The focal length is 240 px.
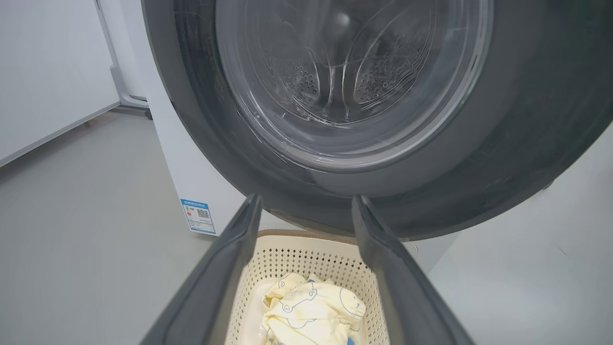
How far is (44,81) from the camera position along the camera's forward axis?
27.23 inches

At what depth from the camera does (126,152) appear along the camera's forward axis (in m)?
0.83

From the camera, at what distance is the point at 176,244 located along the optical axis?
56.5 cm

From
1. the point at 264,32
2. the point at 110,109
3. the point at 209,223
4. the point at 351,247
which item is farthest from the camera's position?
the point at 110,109

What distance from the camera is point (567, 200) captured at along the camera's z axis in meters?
0.85

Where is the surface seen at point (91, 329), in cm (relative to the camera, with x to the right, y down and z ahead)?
(-39.5, 29.9, 40.8)

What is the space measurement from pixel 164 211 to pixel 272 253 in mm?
364

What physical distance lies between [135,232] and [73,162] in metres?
0.44

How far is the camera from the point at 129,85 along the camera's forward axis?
95.8cm

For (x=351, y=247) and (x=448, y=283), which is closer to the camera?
(x=351, y=247)

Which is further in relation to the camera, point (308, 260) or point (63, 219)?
point (63, 219)

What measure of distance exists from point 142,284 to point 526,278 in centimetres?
90.1

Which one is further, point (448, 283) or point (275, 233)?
point (448, 283)

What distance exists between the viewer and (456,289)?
0.54m

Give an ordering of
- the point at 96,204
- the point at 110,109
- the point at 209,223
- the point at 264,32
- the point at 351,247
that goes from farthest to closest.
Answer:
the point at 110,109, the point at 96,204, the point at 209,223, the point at 351,247, the point at 264,32

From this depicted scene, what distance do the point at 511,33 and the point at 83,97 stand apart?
1186 mm

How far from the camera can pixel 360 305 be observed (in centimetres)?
38.7

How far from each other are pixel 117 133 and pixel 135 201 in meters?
0.44

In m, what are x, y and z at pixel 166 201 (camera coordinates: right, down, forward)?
(-0.401, 0.102, 0.669)

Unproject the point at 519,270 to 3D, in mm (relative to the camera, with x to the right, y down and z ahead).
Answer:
(548, 269, 589)

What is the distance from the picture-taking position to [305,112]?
396 millimetres

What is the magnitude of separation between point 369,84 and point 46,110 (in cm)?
100.4

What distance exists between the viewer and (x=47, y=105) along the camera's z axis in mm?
718
